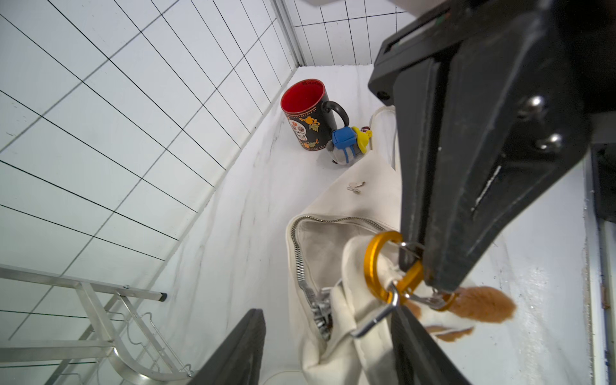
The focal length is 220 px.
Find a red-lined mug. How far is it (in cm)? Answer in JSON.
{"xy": [304, 99], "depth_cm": 50.9}
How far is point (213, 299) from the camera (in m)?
0.401
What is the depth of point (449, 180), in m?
0.074
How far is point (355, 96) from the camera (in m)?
0.561
